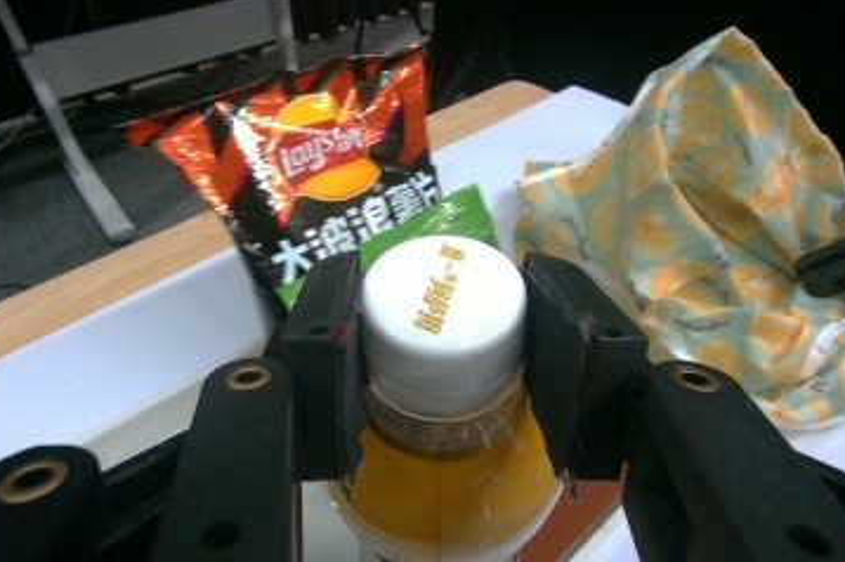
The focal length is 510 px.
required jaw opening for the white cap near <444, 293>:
1.1 in
